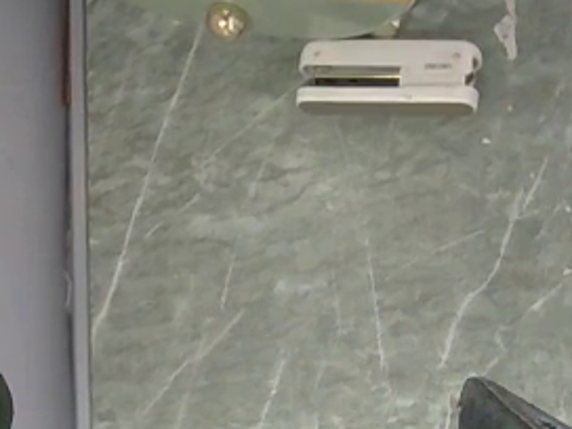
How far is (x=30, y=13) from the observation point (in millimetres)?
575

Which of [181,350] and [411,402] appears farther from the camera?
[181,350]

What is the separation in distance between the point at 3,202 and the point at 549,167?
33.1cm

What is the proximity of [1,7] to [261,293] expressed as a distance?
0.827 ft

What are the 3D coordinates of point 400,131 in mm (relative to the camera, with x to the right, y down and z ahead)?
(68, -49, 505)

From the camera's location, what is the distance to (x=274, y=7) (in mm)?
467

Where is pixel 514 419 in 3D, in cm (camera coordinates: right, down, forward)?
(3.5, 3.2, 12.6)

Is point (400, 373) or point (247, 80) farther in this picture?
point (247, 80)

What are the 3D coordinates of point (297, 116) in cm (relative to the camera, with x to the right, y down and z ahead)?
(0.7, -6.0, 52.4)

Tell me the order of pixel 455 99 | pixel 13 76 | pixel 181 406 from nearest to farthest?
pixel 455 99 < pixel 181 406 < pixel 13 76

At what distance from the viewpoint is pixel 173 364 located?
1.697 feet

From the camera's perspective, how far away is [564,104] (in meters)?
0.48

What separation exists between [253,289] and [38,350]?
0.15 m

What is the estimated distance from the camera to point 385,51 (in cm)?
48.7

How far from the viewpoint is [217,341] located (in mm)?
512

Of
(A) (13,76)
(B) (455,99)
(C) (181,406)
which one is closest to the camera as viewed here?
(B) (455,99)

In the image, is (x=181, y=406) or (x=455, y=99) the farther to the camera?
(x=181, y=406)

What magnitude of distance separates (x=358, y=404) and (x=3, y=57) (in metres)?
0.32

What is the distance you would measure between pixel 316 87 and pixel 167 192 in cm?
12.1

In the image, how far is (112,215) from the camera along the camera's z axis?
1.797 feet

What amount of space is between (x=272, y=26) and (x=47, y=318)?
240mm

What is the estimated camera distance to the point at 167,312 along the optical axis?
0.53 meters

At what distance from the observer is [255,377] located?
501mm
